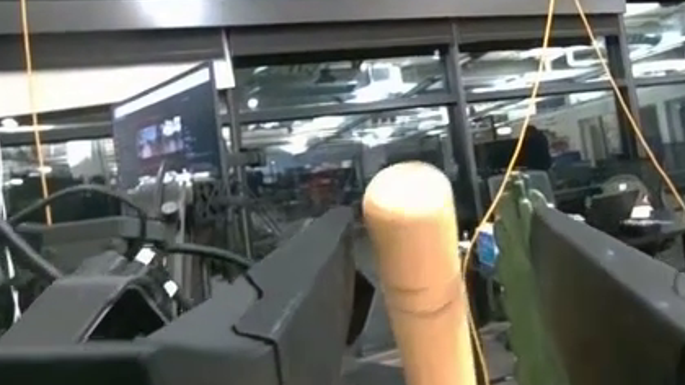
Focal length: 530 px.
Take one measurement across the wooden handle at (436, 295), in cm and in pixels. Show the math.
Actual span ≈ 1.6 cm
Edges: (386, 303), (465, 292)
Span in the image = √((465 - 386)² + (303 - 292)²) = 80 px
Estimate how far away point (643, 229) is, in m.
2.585
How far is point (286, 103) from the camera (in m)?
3.595
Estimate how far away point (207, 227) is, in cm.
42.8
